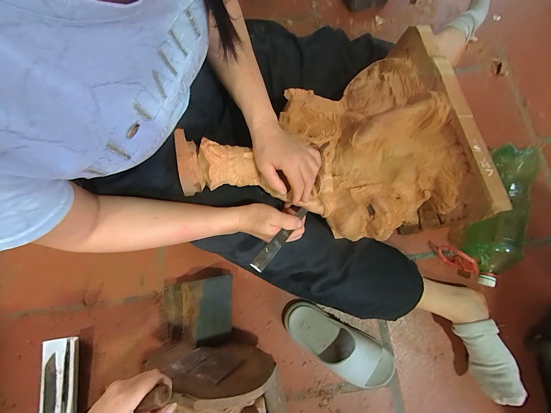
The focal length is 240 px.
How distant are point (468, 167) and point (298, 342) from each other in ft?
1.597

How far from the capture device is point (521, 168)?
1.932 feet

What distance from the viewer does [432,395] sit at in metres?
0.545

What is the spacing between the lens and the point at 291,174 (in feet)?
1.253

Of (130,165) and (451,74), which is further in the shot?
(451,74)

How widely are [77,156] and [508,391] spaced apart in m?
0.755

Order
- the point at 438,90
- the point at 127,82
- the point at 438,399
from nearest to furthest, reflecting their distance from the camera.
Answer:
the point at 127,82 → the point at 438,90 → the point at 438,399

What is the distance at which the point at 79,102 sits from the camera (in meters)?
0.186

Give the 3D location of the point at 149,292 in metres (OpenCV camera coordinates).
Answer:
(-0.310, 0.212, 0.601)

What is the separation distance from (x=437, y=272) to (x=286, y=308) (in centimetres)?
38.7

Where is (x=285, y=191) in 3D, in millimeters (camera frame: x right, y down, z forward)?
(16, -24, 407)

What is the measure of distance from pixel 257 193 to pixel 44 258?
593mm

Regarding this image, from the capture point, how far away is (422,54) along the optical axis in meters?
0.485

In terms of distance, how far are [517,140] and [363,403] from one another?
0.763 meters

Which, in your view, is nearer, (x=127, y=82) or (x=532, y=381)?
(x=127, y=82)

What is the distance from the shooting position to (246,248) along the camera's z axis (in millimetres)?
436

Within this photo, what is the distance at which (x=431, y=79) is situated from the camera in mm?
471

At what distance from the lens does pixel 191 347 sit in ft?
1.604

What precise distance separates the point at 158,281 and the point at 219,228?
33.1 cm

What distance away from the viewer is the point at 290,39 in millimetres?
533

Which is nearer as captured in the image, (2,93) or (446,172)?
(2,93)

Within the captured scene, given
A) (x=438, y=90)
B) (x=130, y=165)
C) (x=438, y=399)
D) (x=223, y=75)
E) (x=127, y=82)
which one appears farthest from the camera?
(x=438, y=399)

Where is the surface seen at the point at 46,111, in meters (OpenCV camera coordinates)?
(-0.158, -0.065, 0.169)
